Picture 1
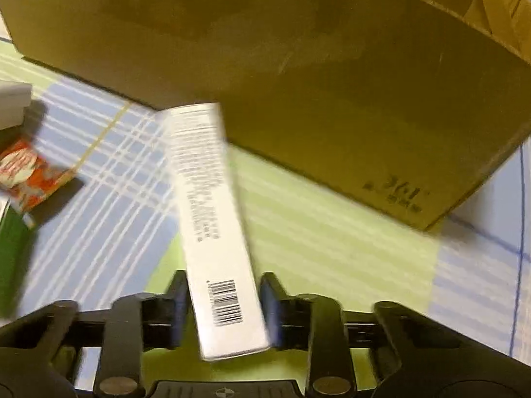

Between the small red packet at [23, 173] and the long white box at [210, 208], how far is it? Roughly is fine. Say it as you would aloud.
One hundred twelve millimetres.
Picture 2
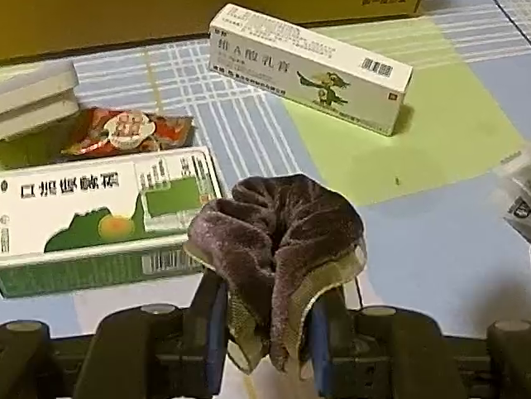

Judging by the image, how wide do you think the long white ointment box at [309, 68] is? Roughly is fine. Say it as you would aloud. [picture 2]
Forty-four millimetres.
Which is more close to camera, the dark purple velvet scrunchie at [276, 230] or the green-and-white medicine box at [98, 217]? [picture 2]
The dark purple velvet scrunchie.
